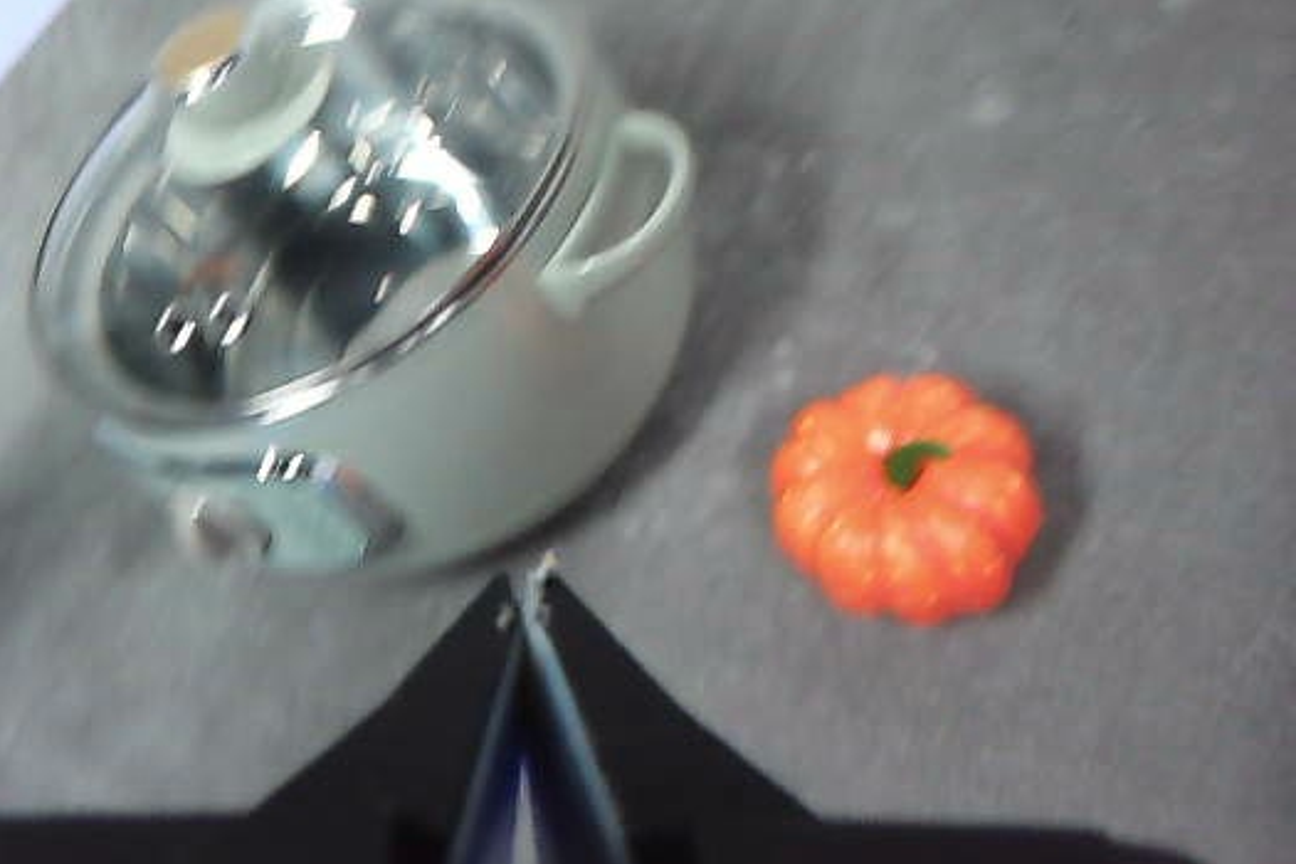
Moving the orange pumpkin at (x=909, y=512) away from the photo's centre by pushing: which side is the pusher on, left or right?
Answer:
Left
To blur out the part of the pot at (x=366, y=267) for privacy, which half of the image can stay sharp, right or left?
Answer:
Right
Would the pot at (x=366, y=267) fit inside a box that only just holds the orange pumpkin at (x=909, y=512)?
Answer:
No
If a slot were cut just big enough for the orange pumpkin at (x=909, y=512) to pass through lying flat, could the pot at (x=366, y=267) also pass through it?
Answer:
No
